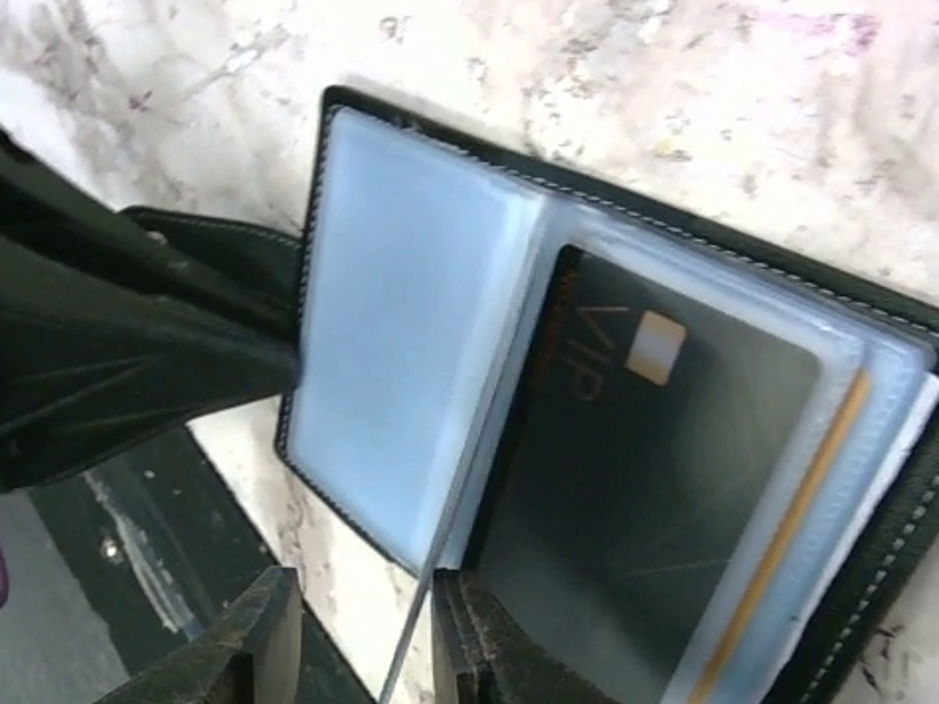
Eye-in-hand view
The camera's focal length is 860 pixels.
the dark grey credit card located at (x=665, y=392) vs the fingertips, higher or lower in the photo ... higher
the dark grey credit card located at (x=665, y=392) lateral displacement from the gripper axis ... 2 in right
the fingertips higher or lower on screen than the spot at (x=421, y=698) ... higher
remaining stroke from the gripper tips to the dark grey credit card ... 1 in
